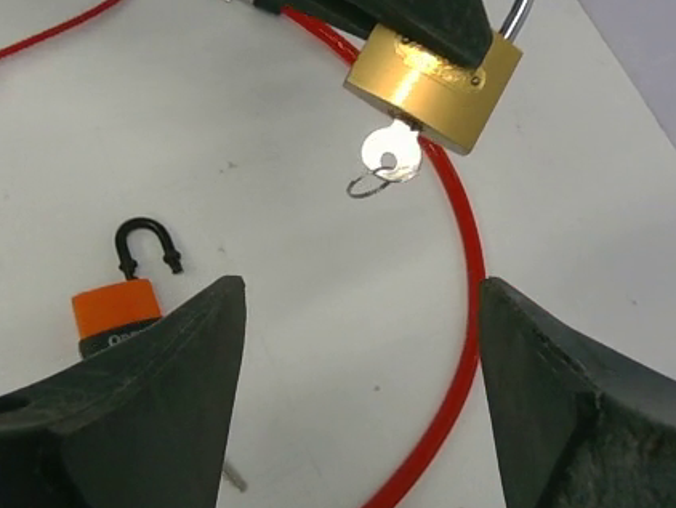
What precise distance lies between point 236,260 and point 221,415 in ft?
0.876

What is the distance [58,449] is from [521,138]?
1.670 ft

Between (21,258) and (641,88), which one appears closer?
(21,258)

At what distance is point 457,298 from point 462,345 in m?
0.033

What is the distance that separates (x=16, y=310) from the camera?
0.339 m

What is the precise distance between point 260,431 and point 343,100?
24.8 centimetres

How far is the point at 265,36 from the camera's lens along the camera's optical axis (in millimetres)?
468

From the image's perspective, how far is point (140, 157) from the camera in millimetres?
395

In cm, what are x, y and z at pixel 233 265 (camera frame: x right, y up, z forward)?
(-6.4, -0.6, 39.0)

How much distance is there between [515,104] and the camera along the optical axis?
21.14 inches

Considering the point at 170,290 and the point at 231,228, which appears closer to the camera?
the point at 170,290

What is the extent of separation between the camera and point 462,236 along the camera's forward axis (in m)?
0.458

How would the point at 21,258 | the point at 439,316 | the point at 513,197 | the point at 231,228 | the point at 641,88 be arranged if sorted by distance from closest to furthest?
1. the point at 21,258
2. the point at 231,228
3. the point at 439,316
4. the point at 513,197
5. the point at 641,88

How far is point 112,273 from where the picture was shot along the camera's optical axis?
363mm

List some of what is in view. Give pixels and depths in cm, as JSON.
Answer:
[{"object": "silver key", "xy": [390, 156], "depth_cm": 20.3}, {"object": "padlock", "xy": [433, 88], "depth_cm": 19.5}]

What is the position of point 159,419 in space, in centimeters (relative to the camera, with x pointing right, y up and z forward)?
(-2.5, -2.3, 9.1)

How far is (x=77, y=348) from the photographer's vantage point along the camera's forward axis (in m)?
0.341

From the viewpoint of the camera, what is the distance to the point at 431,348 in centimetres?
41.6
